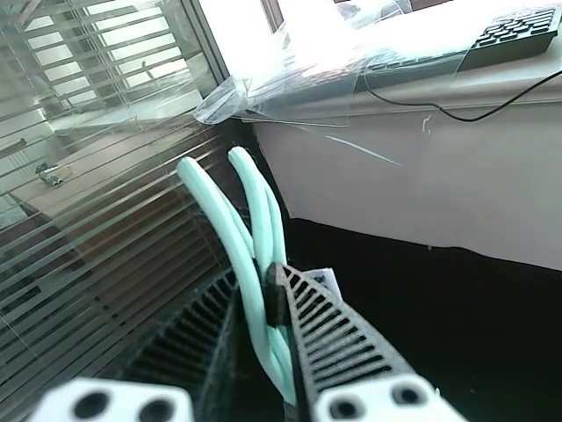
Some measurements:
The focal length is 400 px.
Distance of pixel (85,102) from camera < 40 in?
Yep
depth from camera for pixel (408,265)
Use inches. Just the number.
24.3
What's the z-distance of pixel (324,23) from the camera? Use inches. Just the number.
26.6
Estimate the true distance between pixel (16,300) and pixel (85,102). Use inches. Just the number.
11.5
